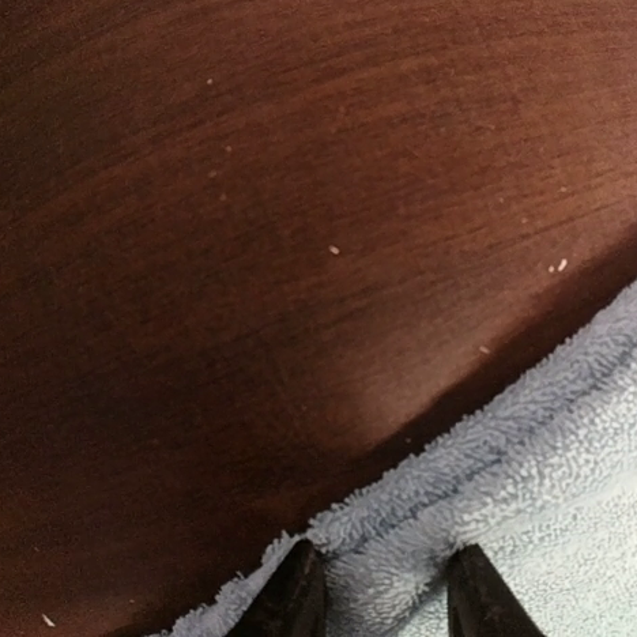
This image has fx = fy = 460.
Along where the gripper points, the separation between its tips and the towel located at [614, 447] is 0.7 inches.
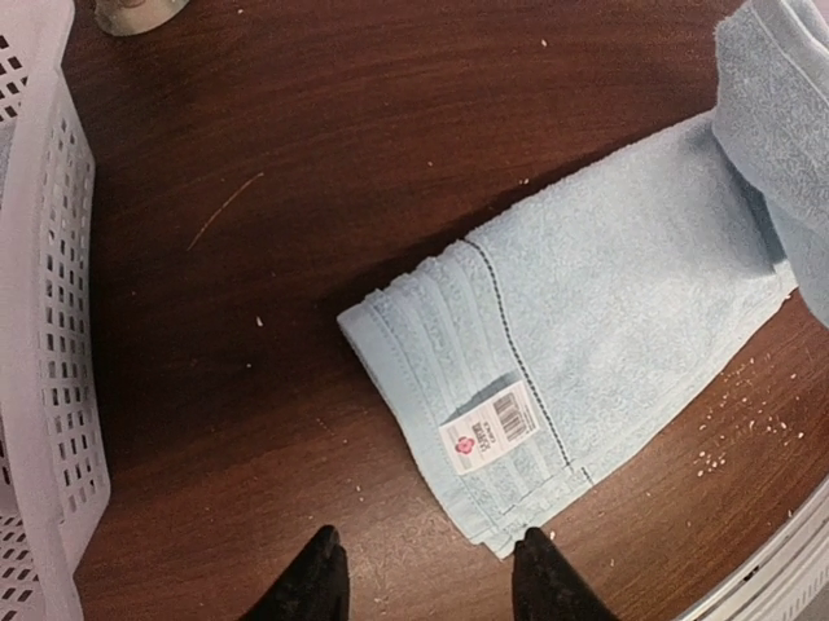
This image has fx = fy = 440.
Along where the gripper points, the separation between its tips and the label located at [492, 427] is 4.1 inches.
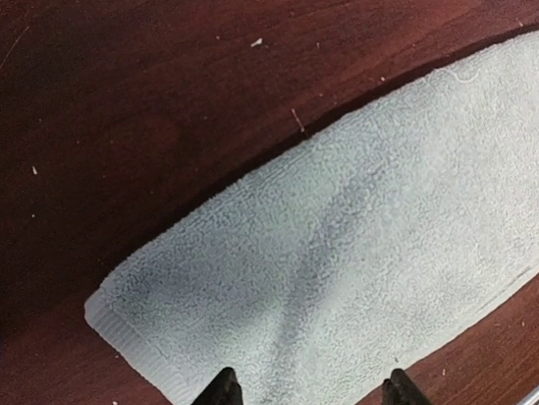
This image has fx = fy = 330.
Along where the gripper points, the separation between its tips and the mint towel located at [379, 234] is 2.6 inches.
